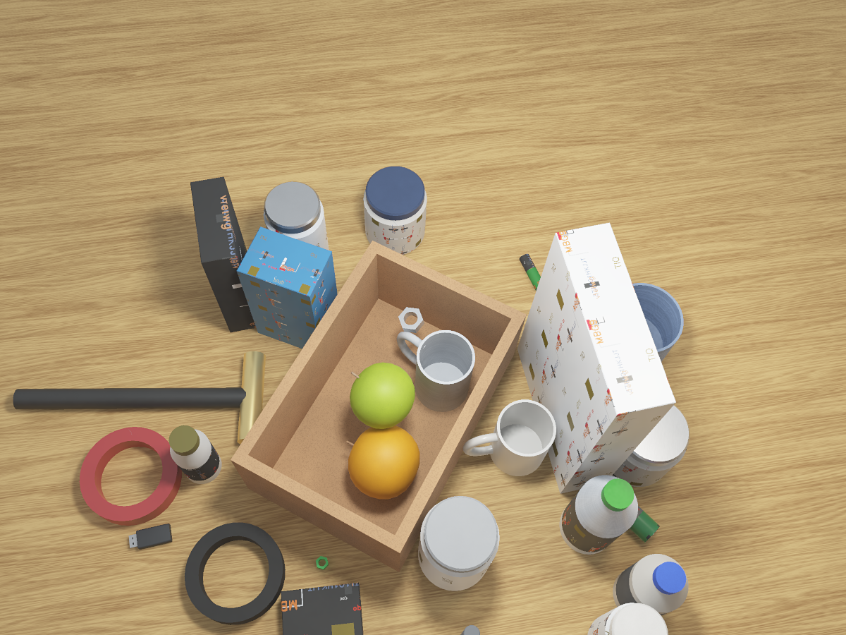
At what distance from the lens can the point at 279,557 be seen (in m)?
0.944

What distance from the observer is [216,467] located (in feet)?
3.240

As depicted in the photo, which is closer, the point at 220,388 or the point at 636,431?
the point at 636,431

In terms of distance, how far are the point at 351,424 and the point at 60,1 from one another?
0.817 metres

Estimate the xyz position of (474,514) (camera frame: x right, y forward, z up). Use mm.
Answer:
(53, 870, -200)

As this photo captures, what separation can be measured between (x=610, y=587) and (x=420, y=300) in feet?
1.301

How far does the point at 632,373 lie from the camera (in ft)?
2.516

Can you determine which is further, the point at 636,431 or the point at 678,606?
the point at 678,606

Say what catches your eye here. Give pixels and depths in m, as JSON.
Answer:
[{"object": "jar", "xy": [457, 542], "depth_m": 0.858}, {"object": "bottle", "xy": [653, 584], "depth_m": 0.862}]

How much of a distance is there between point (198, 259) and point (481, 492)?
47.4cm

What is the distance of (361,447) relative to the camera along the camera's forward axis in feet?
3.097

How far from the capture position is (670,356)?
1087 mm

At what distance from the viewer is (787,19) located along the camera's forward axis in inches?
52.70

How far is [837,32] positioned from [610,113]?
0.405m

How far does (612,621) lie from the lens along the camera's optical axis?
843 mm

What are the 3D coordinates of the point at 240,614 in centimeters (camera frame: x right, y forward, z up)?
(-19.5, 91.7, -31.7)

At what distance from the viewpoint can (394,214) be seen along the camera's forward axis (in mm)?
1048
